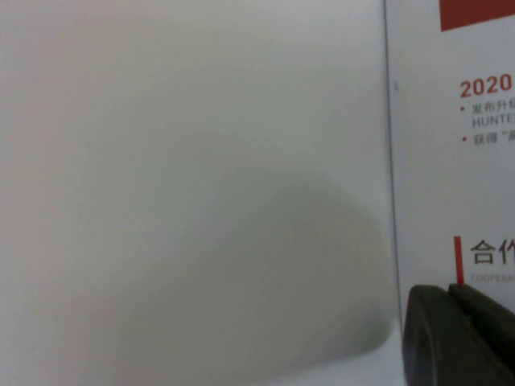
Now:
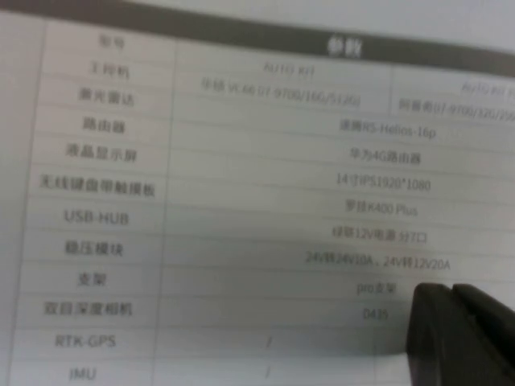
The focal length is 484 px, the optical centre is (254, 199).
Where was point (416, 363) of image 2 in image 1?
on the gripper
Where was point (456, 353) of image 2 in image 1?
on the gripper
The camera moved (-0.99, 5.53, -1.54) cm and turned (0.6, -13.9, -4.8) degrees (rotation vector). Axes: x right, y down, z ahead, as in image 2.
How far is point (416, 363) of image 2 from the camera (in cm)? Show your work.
Same point in image 1: it moves with the camera, so can't triangulate
Depth ≈ 10.7 cm
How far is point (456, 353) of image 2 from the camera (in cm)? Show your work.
Same point in image 1: it moves with the camera, so can't triangulate
Depth ≈ 8.1 cm
